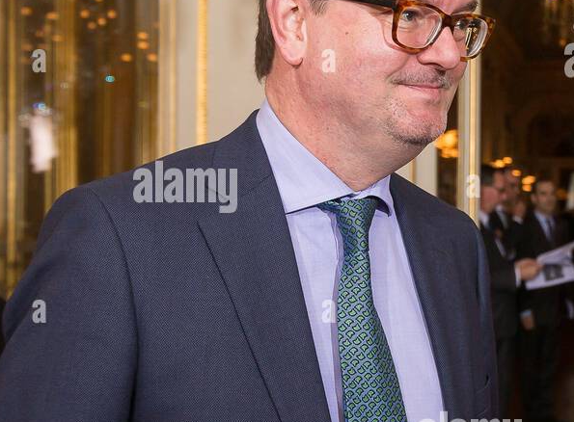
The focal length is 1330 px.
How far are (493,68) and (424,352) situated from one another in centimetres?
2262

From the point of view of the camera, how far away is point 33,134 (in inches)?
239

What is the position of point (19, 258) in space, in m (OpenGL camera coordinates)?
(-1.24, -0.22, -6.09)

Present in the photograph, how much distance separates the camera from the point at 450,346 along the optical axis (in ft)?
5.50

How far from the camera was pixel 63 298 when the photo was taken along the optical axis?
146 centimetres

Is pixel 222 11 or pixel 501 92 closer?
pixel 222 11

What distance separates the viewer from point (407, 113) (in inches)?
62.3

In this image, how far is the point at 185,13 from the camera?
566cm

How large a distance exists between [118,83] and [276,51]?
4.33 metres

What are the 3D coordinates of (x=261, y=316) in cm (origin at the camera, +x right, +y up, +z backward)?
(-3, -12, -149)

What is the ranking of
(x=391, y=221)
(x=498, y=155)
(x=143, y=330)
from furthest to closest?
(x=498, y=155) → (x=391, y=221) → (x=143, y=330)

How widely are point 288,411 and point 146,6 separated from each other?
15.3 feet

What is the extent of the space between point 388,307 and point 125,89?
4.40 metres

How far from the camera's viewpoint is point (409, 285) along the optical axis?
1.70m

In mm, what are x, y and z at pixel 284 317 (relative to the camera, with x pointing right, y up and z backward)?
(-3, -120, -1494)

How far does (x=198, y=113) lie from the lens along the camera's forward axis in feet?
18.5

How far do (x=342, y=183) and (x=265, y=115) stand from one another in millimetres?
141

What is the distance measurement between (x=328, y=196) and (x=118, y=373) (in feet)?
1.16

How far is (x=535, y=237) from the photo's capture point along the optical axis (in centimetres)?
904

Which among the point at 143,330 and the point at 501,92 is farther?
the point at 501,92

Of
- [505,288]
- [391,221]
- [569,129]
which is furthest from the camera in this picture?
[569,129]

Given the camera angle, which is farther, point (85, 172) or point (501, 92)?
point (501, 92)

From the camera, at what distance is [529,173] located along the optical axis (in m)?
29.3
